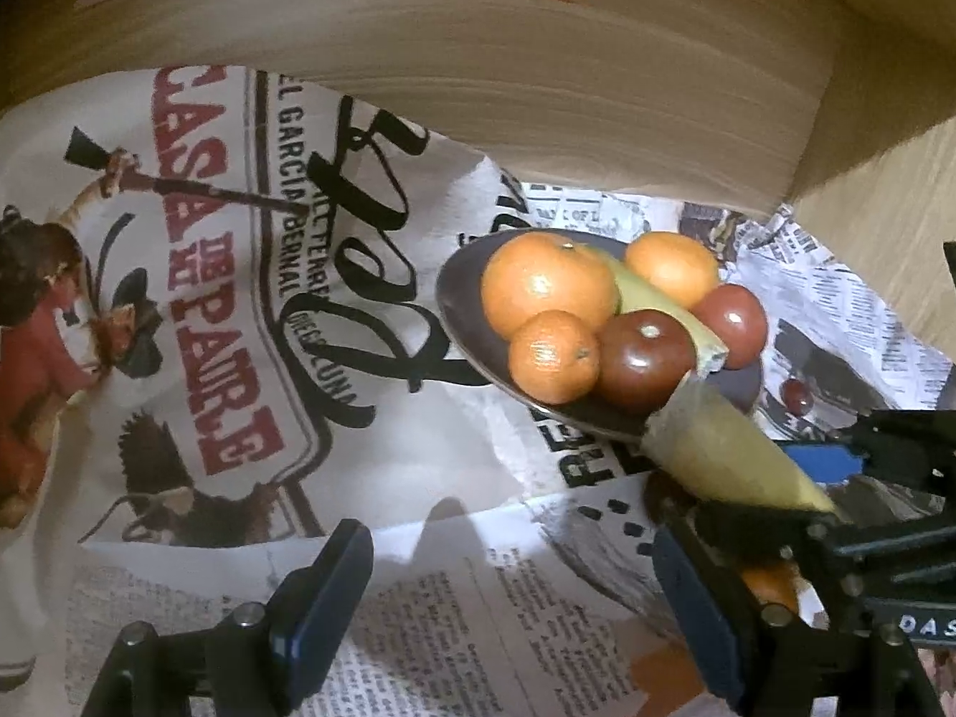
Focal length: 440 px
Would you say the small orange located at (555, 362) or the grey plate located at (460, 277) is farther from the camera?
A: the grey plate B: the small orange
A

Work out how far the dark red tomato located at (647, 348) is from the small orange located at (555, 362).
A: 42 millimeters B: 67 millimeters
A

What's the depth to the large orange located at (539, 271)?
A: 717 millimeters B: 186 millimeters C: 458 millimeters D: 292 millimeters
B

